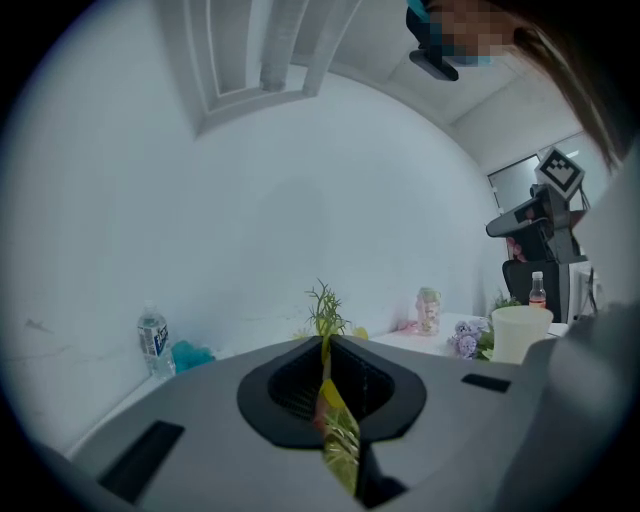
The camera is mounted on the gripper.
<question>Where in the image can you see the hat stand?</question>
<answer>I'd need a view that shows the hat stand, and this one doesn't.</answer>
<question>For this image, determine the depth of pixel x=232, y=201. Report lengths in mm.</question>
<answer>Relative to the camera, pixel x=232, y=201 sits at a depth of 437 millimeters.</answer>
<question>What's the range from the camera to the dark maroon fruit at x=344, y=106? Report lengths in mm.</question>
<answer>I don't see a dark maroon fruit.</answer>
<question>Does the bare white wall at x=299, y=231 lie beyond 200 millimeters of the camera? Write 1 for yes and 0 for no.</question>
<answer>1</answer>
